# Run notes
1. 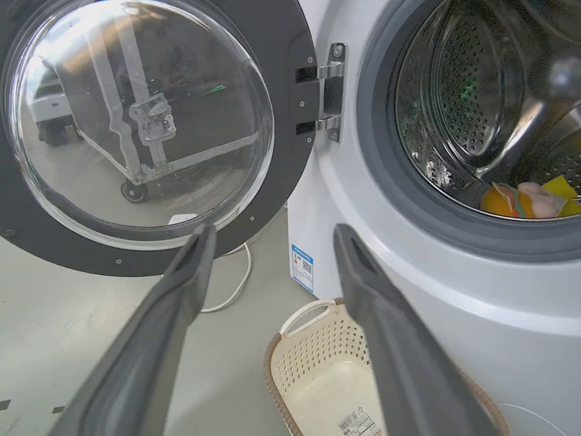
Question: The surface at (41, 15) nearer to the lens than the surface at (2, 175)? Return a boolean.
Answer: True

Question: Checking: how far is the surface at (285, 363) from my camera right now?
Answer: 51.1 cm.

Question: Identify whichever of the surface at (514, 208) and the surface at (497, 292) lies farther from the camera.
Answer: The surface at (514, 208).

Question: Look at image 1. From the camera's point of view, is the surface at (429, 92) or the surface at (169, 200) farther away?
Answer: The surface at (429, 92).

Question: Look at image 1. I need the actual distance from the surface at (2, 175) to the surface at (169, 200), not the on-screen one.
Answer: 18.3 cm.

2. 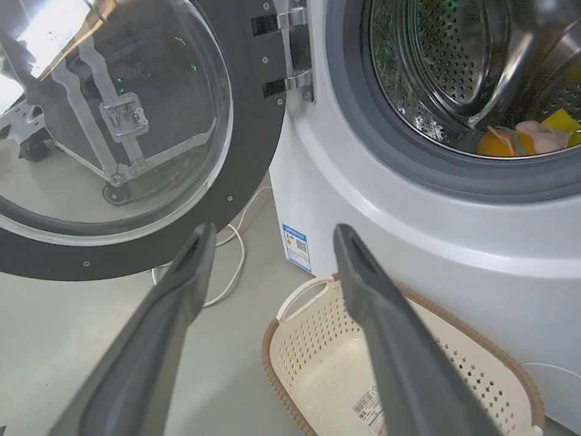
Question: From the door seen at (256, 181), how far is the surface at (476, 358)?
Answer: 37.9 cm.

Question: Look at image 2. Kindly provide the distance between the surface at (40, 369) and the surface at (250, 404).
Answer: 47.6 cm.

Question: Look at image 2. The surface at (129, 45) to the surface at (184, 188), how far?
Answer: 17.3 cm.

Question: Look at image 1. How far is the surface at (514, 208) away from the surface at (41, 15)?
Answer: 67.8 cm.

